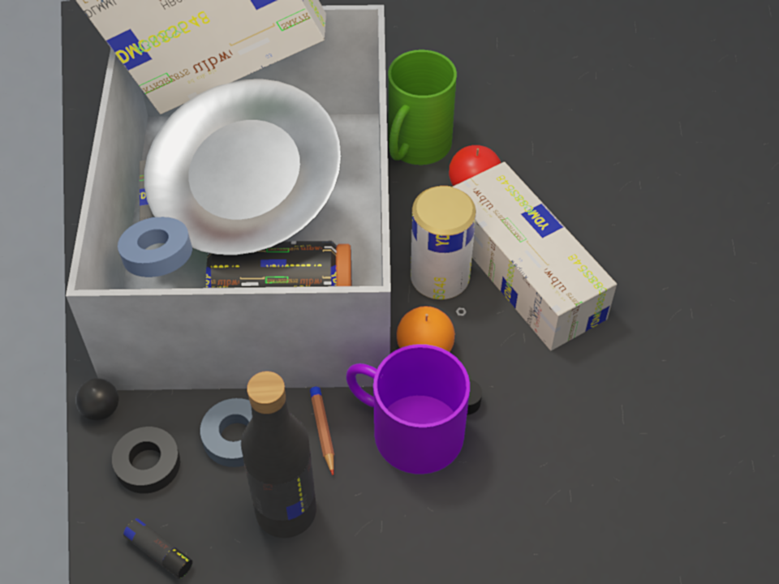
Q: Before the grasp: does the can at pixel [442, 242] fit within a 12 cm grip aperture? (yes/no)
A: Yes
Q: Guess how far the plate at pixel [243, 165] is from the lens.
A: The camera is 120.9 cm from the plate at pixel [243, 165].
